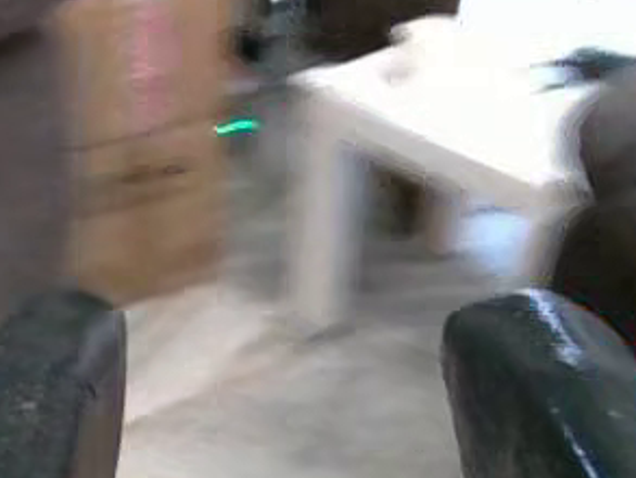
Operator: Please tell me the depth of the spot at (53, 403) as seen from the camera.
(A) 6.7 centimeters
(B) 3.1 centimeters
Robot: A
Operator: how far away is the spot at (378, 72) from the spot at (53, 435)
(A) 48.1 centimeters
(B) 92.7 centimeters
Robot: B
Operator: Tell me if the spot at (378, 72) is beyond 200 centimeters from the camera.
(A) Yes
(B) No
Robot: B
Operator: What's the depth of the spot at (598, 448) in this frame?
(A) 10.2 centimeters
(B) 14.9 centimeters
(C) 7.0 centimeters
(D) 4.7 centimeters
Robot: C
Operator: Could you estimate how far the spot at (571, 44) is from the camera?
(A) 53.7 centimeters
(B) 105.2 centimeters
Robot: B
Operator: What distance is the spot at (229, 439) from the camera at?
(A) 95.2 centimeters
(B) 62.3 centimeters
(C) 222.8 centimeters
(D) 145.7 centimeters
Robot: A
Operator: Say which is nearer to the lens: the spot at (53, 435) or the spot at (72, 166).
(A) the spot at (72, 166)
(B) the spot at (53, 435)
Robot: B
